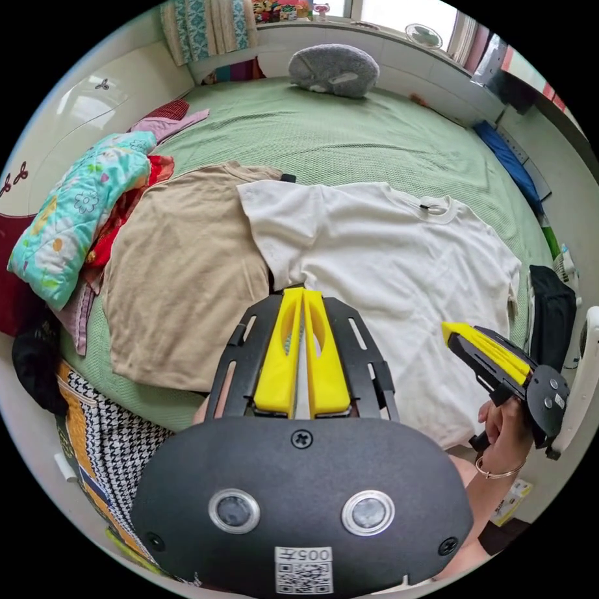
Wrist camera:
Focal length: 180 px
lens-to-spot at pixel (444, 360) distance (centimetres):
30.1
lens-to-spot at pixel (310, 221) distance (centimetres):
32.5
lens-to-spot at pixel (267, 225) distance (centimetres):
28.6
